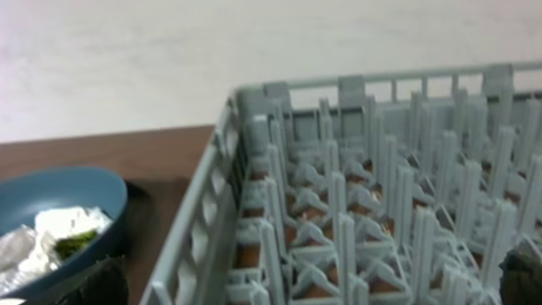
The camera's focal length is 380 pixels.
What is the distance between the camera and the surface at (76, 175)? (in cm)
45.0 centimetres
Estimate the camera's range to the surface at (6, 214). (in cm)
43.6 centimetres
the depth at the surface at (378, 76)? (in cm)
46.5 centimetres
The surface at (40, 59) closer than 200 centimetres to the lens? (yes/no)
yes
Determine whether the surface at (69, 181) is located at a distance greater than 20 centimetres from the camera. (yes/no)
yes
